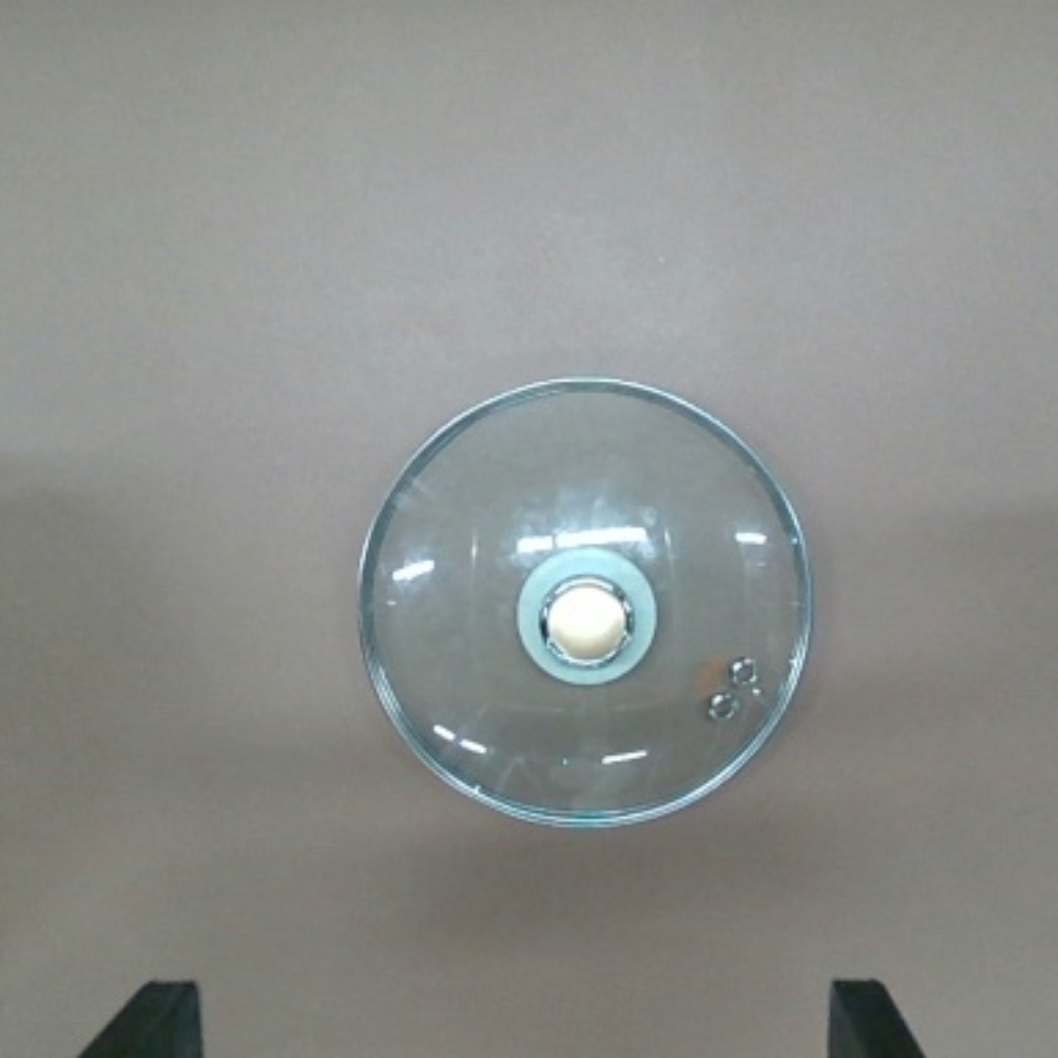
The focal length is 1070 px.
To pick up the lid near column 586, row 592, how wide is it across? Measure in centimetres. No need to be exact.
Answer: 24cm
